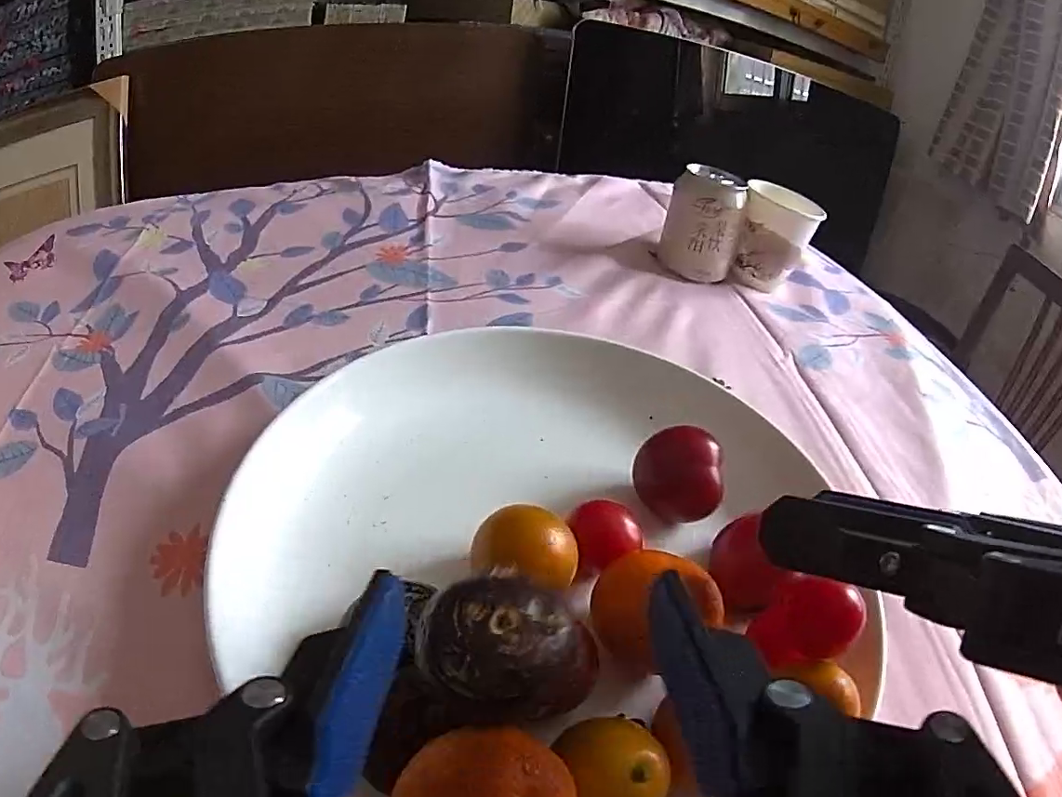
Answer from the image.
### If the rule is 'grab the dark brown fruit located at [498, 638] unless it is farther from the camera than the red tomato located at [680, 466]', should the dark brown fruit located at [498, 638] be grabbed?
yes

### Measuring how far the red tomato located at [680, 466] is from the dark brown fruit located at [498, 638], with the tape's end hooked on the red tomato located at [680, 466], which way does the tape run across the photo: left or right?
left

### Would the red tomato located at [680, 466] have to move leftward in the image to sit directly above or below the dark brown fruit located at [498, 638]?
yes

